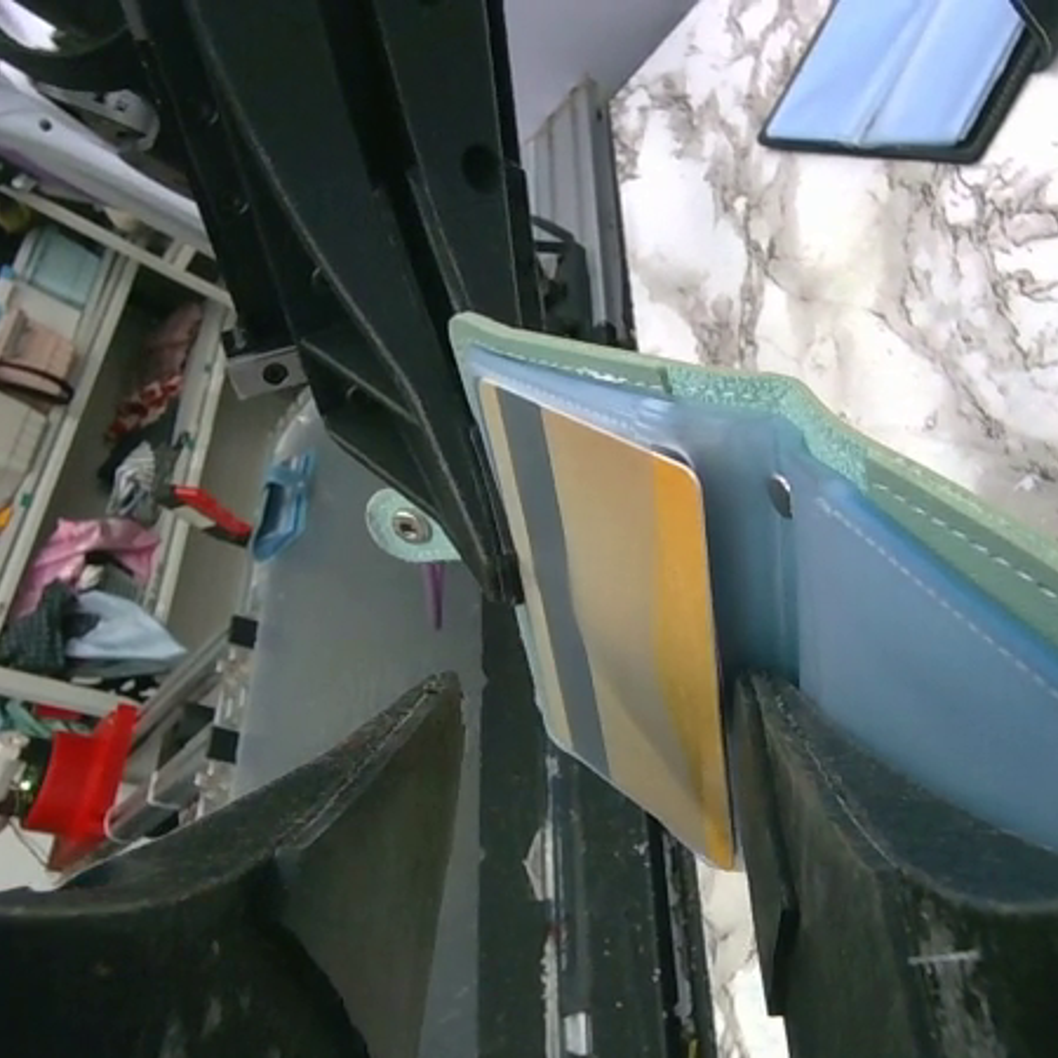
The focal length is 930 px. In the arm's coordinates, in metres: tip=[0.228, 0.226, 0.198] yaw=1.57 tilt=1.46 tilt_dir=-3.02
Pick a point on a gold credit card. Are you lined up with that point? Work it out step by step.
Gold credit card: at (635, 638)
Going straight down, the gripper lands at: (655, 711)
Offset right in the picture ≈ 0.005 m, ignoring height (the point only appears left of the landing spot because of the viewpoint)
Offset up in the picture ≈ 0.009 m
Picture right, in the arm's axes = (cos(yaw), sin(yaw)) = (cos(1.57), sin(1.57)) = (0.001, 1.000)
Picture up, in the arm's axes = (-sin(yaw), cos(yaw)) = (-1.000, 0.001)
Move = offset right · picture right + offset up · picture up = 0.005 · (0.001, 1.000) + 0.009 · (-1.000, 0.001) = (-0.009, 0.005) m
New position = tip + move = (0.228, 0.226) + (-0.009, 0.005) = (0.219, 0.231) m
Length of the move = √((-0.009)² + 0.005²) = 0.010 m
Lined up (within 0.02 m)? 0.010 < 0.02, so yes
